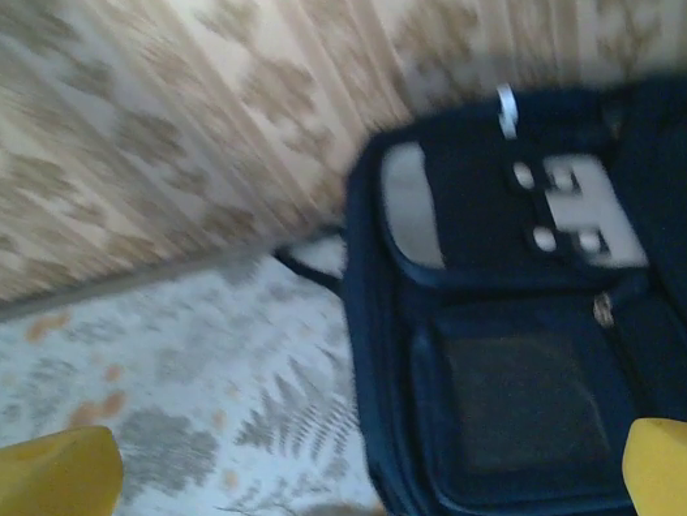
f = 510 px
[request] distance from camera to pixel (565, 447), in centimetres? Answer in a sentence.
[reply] Pixel (565, 447) sits about 27.0 centimeters away.
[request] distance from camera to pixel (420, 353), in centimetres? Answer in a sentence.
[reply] Pixel (420, 353) sits about 30.4 centimeters away.
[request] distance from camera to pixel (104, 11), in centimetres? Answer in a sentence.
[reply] Pixel (104, 11) sits about 38.8 centimeters away.
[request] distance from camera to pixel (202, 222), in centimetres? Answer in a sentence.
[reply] Pixel (202, 222) sits about 59.2 centimeters away.
